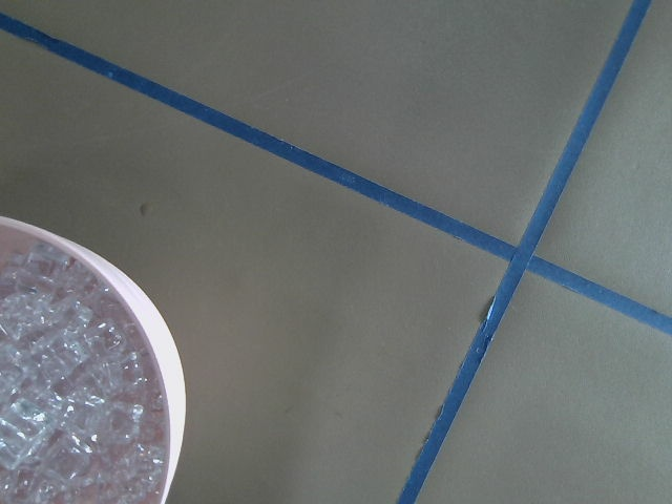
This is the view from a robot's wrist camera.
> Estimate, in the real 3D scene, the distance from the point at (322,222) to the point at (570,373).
around 18.3 centimetres
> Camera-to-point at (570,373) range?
around 30.5 centimetres
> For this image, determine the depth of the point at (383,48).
around 30.9 centimetres
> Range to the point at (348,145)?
around 31.0 centimetres
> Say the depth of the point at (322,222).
around 31.1 centimetres
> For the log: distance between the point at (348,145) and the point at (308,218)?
around 5.3 centimetres
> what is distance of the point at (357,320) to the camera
around 31.0 centimetres
